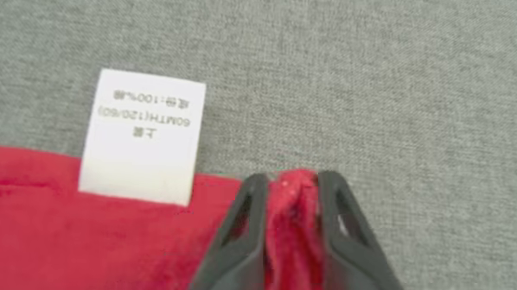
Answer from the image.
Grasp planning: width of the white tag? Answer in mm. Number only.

26

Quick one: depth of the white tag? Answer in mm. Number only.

102

